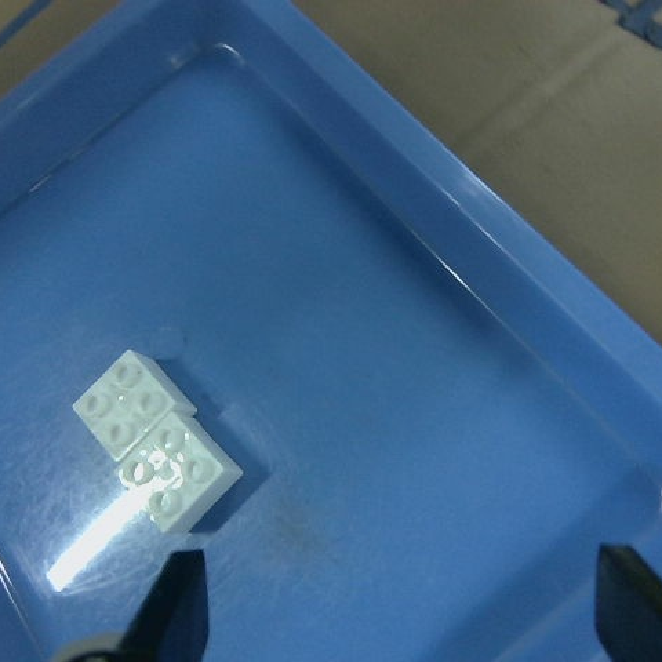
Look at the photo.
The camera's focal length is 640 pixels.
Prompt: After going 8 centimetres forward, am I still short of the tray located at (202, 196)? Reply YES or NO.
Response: YES

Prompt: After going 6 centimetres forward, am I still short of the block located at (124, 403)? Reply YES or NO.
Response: YES

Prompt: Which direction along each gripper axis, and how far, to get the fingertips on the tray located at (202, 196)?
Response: Left 7.9 centimetres, up 10.7 centimetres, forward 13.9 centimetres

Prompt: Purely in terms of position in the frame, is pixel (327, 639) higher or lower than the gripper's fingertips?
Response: Lower

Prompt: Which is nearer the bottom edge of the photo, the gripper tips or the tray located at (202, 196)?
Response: The gripper tips

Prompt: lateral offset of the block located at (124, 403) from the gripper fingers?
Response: Left 9.9 centimetres

